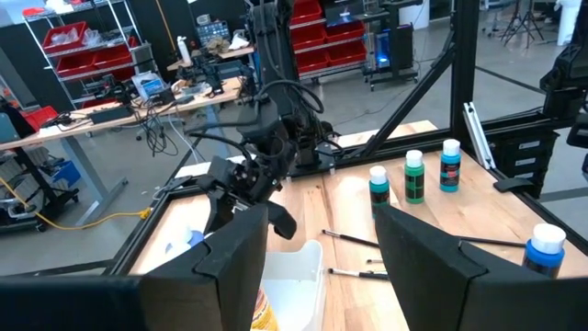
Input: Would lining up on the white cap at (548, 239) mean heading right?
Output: Yes
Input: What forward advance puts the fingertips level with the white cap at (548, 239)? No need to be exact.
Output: About 18 cm
